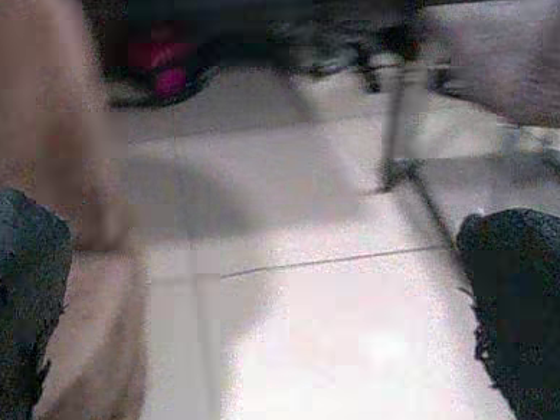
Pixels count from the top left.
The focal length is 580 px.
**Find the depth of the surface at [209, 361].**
1.062 metres

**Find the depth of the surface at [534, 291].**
0.085 metres

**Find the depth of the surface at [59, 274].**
0.094 metres

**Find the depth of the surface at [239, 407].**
0.992 metres

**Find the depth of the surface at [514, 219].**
0.093 metres

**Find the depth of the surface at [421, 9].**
1.170 metres

